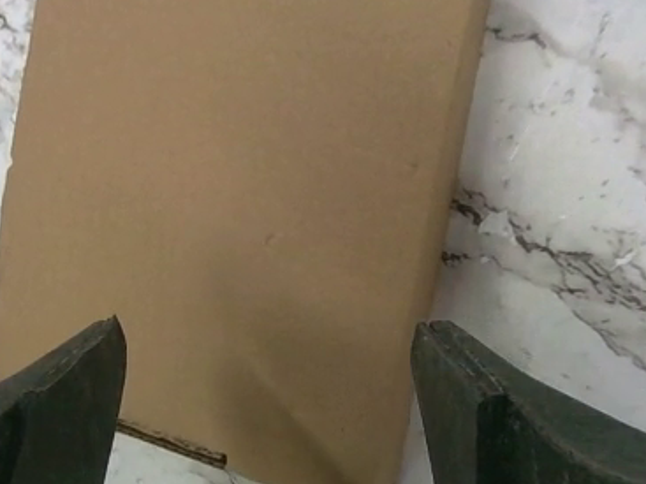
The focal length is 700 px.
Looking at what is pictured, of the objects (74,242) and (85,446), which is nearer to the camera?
(85,446)

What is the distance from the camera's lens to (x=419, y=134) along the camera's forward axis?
0.169 m

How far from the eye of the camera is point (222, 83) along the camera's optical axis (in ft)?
0.617

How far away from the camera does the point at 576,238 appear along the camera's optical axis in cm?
18.6

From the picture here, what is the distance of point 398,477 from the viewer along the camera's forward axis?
20.0cm

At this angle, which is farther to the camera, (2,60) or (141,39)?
(2,60)

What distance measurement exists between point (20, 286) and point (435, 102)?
136 mm

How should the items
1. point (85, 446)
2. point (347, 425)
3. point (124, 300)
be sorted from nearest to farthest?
point (85, 446) → point (347, 425) → point (124, 300)

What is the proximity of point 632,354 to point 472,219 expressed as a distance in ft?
0.178

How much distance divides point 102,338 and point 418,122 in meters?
0.089

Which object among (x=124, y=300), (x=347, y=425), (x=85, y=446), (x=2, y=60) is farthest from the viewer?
(x=2, y=60)

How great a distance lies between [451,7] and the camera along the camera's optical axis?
0.550 feet

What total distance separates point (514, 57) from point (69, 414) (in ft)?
0.486

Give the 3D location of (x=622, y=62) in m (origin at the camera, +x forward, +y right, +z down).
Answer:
(0.184, 0.078, -0.047)

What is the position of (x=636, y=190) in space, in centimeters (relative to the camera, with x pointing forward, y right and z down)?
(18.1, 8.1, -1.3)

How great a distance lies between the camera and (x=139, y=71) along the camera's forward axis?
0.647 feet

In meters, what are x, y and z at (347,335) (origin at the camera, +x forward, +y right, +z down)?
(0.173, 0.006, 0.023)

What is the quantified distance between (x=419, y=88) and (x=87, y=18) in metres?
0.105

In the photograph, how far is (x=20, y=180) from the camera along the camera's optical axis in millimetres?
211

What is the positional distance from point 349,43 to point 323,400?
9.0cm

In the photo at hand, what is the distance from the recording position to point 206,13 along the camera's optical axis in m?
0.191

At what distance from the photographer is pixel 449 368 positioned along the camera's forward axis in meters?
0.121

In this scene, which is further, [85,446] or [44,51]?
[44,51]
